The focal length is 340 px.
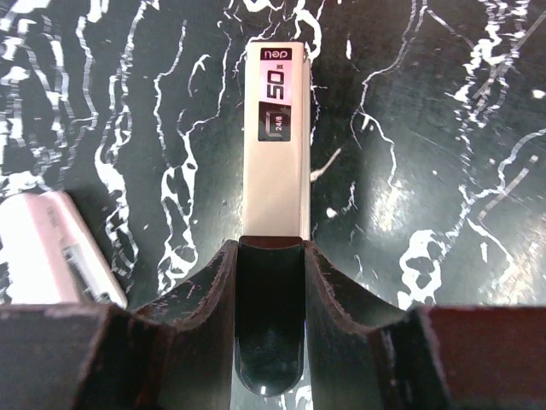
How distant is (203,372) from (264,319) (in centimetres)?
5.6

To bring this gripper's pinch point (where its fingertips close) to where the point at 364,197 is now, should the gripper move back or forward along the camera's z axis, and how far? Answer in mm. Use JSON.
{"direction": "forward", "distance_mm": 53}

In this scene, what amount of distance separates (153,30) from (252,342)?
0.200 meters

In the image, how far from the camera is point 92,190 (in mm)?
244

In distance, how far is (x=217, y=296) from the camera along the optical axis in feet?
0.299

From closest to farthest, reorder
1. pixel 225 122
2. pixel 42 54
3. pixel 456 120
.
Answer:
1. pixel 456 120
2. pixel 225 122
3. pixel 42 54

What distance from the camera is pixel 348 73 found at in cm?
19.3

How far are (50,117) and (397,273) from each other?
0.265 meters

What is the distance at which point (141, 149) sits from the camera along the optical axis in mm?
230

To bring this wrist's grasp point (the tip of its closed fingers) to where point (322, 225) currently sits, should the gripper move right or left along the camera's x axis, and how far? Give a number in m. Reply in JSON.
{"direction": "right", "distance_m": 0.031}

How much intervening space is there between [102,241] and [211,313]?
0.661ft

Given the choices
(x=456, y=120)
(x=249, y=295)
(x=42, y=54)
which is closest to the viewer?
(x=249, y=295)

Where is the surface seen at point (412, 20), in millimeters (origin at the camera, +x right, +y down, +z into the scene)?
(75, -103, 181)

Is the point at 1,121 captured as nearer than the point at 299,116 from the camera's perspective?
No

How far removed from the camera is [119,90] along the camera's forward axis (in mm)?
226

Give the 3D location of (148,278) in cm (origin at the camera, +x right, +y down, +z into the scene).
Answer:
(-9.4, 5.2, 24.6)

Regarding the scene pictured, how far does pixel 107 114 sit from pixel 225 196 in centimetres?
10.2

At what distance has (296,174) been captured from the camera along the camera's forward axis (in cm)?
13.2

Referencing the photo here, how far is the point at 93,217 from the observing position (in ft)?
0.813

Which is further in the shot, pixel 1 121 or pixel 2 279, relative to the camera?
pixel 2 279

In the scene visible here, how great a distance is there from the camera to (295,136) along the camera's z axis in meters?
0.133

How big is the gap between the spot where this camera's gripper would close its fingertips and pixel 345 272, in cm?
8.1

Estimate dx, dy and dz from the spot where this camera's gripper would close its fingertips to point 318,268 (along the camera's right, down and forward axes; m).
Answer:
(0.016, 0.000, -0.040)

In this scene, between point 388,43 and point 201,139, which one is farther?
point 201,139

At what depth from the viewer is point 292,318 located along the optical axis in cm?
13.3

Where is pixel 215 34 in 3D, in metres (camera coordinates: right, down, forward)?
(-0.038, -0.108, 0.206)

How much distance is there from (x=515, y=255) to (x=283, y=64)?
0.550 ft
